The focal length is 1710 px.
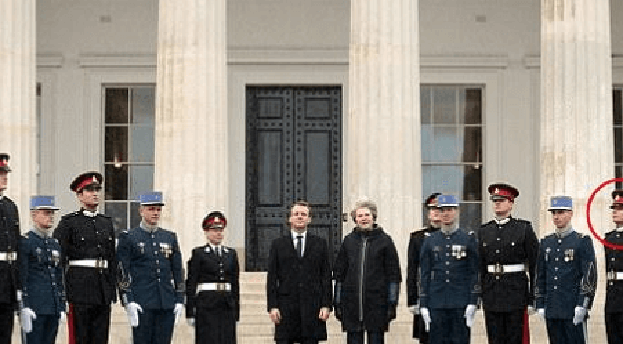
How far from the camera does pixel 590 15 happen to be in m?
29.9

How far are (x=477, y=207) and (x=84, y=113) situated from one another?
29.6 feet

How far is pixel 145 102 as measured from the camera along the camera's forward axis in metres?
38.6

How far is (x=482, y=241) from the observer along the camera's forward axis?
18.9 metres

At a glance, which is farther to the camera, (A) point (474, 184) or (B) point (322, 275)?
(A) point (474, 184)

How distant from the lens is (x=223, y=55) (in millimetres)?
30004

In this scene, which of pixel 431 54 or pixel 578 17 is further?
pixel 431 54

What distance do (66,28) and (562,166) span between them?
13.5 meters

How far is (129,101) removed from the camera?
1519 inches

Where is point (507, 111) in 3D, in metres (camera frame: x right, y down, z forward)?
(4.40, -1.36, 38.45)

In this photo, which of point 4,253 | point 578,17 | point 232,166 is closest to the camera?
point 4,253

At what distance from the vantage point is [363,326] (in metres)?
18.8

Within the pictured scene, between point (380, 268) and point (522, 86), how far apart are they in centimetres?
2009

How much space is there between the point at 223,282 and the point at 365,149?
10965 mm

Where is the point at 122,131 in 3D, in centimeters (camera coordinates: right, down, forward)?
(-425, -90, 3850)

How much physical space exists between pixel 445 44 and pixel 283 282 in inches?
789

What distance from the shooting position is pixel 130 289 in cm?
1849

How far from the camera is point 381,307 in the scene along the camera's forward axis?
61.8 feet

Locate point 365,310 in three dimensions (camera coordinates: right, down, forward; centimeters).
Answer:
(59, 152, 1880)

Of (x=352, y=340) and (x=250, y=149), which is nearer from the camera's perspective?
(x=352, y=340)

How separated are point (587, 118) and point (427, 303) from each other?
11.3m

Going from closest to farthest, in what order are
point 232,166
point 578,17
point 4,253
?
1. point 4,253
2. point 578,17
3. point 232,166

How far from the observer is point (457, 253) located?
19160mm
